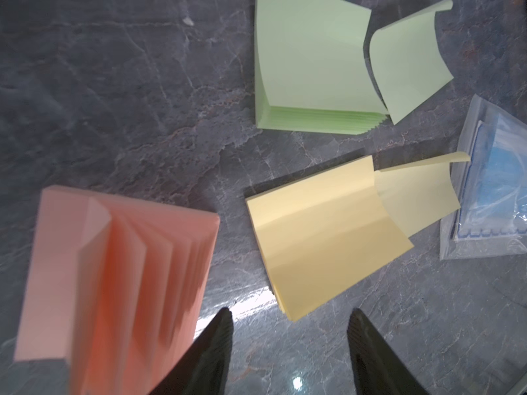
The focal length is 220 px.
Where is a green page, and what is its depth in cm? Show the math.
Position in the image: (410, 78)
Edges: (403, 18), (436, 92)
Apparent size = sqrt((436 - 403)^2 + (92 - 18)^2) = 81 px
Physical size: about 6.3 cm
Depth = focal length * physical size / apparent size = 220 * 6.3 / 81 = 17.1 cm
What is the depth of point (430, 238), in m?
0.224
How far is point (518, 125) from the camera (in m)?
0.240
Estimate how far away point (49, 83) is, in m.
0.097
